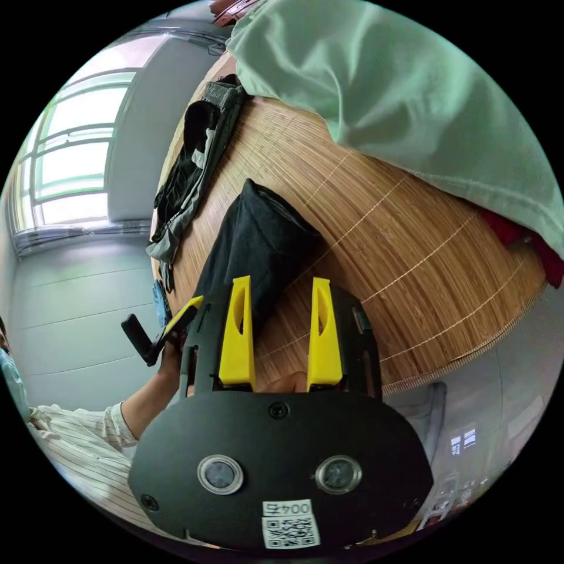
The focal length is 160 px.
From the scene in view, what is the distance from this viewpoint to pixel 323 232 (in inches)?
7.97

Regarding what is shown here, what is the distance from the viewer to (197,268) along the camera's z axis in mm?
520

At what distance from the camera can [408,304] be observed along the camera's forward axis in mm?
143

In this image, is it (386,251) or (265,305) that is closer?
(386,251)

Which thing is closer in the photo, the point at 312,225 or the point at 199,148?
the point at 312,225

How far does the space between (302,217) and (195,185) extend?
414 mm

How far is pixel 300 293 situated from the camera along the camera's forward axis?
0.787ft

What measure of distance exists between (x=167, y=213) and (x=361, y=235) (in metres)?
0.765

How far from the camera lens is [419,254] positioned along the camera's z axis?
0.426ft

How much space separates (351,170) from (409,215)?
8.9 centimetres

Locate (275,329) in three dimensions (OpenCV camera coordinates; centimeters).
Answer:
(-1.4, 7.7, 28.5)

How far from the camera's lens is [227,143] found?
0.324 meters

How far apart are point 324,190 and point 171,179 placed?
69.2 cm

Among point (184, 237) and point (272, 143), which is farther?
point (184, 237)

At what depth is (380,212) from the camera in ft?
0.492

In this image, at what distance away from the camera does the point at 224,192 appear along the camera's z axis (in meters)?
0.357

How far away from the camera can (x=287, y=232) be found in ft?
0.623

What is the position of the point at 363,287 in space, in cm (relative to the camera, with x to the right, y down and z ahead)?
(9.3, 0.1, 17.7)

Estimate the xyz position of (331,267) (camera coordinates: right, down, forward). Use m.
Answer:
(0.061, -0.025, 0.202)

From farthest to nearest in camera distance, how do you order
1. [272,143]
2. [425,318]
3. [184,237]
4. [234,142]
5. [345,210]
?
[184,237]
[234,142]
[272,143]
[345,210]
[425,318]

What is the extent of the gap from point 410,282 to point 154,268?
176.5 centimetres

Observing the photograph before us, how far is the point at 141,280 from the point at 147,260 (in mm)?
358

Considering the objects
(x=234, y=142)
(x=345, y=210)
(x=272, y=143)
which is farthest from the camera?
(x=234, y=142)
